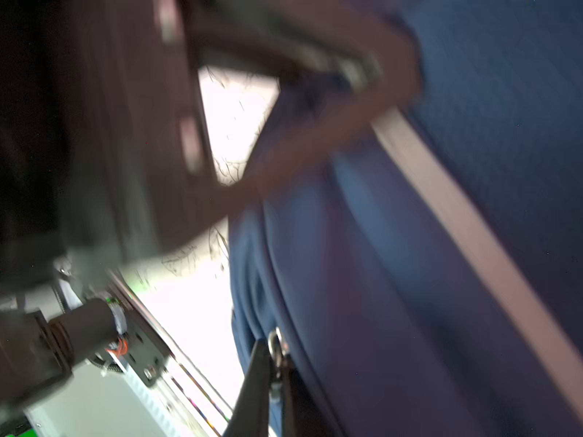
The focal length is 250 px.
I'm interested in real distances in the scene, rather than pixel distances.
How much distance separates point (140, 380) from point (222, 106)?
33.5cm

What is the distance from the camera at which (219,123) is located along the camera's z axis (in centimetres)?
20.7

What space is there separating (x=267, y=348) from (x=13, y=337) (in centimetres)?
29.6

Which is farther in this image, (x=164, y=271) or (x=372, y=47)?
(x=164, y=271)

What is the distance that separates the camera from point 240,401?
0.216 feet

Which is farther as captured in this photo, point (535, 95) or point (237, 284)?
point (237, 284)

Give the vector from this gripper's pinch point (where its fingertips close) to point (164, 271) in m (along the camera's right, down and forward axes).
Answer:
(-0.137, 0.008, 0.177)

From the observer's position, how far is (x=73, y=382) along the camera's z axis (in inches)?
16.30

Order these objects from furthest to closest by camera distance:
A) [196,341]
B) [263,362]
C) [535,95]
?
[196,341] → [263,362] → [535,95]

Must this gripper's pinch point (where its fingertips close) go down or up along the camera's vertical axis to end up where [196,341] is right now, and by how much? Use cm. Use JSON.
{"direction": "down", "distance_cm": 7.9}

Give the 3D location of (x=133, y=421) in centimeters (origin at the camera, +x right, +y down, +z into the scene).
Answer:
(-23.3, 27.9, 35.0)

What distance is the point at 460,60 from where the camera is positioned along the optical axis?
0.187ft

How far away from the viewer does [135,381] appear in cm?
32.9

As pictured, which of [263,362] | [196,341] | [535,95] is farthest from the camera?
[196,341]

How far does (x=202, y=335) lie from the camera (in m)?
0.264

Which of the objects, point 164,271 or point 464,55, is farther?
point 164,271

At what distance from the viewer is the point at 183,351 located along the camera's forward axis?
0.924 feet

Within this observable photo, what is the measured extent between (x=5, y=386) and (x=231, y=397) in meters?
0.200

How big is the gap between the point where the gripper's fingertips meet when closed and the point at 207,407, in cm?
25.8

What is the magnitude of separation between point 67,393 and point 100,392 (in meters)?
0.127

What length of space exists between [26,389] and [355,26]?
0.356m

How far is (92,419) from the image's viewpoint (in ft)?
1.339

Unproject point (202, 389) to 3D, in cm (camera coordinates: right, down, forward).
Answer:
(-10.3, 18.3, 27.9)

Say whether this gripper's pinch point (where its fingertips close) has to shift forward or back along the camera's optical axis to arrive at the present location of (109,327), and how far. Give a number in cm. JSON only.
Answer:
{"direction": "forward", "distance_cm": 19.8}

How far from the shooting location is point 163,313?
0.285 m

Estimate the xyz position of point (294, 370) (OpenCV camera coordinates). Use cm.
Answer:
(0.1, 4.3, 7.6)

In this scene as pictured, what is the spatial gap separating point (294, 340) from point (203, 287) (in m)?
0.199
